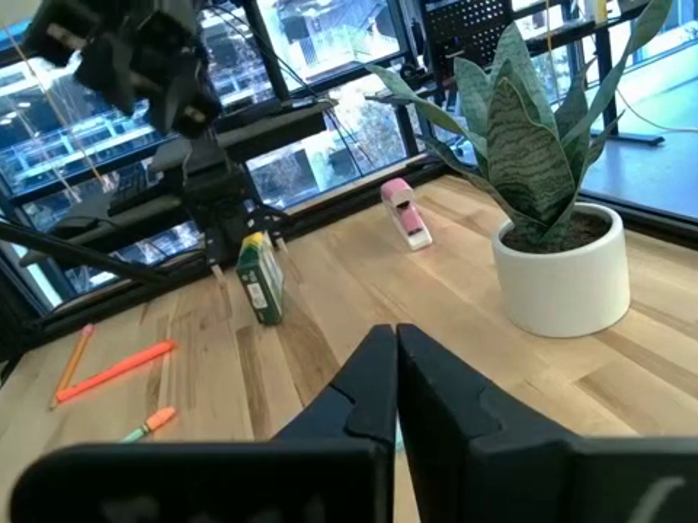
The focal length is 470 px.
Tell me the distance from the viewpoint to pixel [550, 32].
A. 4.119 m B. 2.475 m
B

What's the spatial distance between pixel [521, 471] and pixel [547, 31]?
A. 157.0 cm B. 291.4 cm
B

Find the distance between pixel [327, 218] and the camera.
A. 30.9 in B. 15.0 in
A

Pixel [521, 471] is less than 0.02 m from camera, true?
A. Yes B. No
B

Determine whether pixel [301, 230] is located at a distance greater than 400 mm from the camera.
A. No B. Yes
B

